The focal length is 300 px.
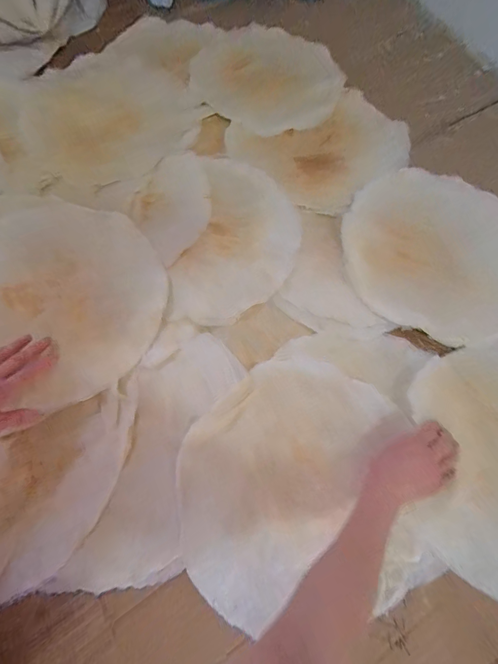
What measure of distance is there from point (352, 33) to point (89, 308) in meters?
0.897

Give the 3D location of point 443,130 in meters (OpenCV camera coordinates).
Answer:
(0.392, -0.406, 0.601)

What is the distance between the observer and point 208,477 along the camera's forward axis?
42.6 cm

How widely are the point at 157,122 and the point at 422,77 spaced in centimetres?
56.3

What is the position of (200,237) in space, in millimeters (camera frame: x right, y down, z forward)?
(-85, -165, 523)

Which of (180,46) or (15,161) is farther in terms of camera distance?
(180,46)

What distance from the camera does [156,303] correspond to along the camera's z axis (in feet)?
1.586

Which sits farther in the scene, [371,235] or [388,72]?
[388,72]

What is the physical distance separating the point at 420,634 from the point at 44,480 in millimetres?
537

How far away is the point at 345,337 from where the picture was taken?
481 mm

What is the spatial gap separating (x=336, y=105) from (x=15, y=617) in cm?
95.3

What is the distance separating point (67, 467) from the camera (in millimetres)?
412

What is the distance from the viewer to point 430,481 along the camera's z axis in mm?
367

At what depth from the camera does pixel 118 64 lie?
641 millimetres

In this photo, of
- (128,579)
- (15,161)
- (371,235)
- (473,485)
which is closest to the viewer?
(128,579)

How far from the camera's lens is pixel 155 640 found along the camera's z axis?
1.219 feet

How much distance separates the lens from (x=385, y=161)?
1.794 feet

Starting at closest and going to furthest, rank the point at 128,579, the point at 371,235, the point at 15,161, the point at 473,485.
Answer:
1. the point at 128,579
2. the point at 473,485
3. the point at 371,235
4. the point at 15,161

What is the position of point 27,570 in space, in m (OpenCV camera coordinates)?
(-0.274, 0.295, 0.369)

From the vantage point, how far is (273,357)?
0.472 metres

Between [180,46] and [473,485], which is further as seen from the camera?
[180,46]

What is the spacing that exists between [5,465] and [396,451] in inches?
20.75

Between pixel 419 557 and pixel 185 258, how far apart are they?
56.2cm
